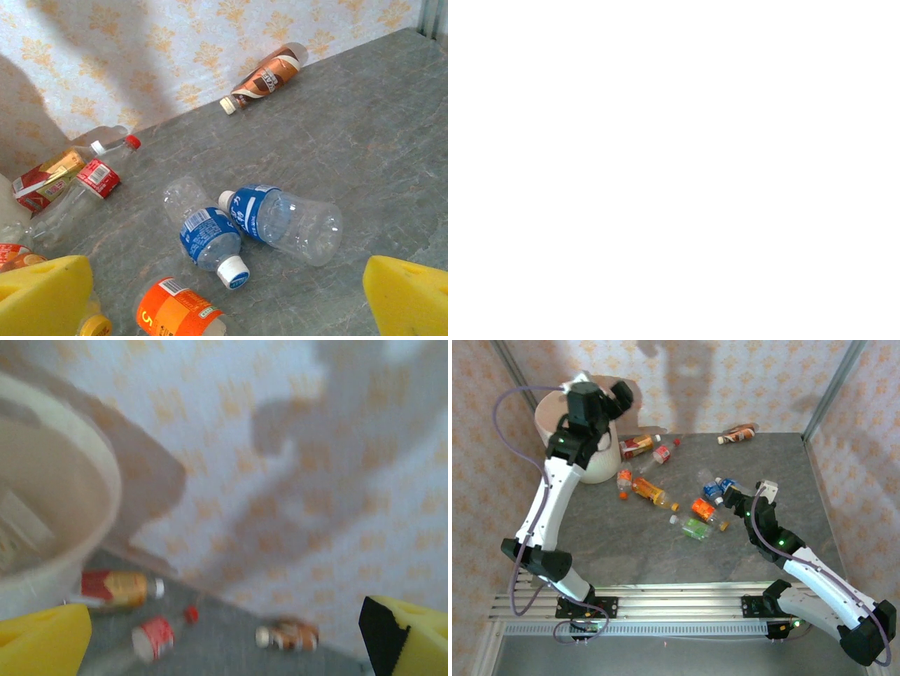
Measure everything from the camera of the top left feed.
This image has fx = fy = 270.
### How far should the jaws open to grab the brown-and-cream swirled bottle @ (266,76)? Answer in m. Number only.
0.053

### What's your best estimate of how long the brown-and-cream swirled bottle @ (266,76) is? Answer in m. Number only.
0.204

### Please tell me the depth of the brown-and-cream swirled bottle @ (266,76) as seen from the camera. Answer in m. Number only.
0.507

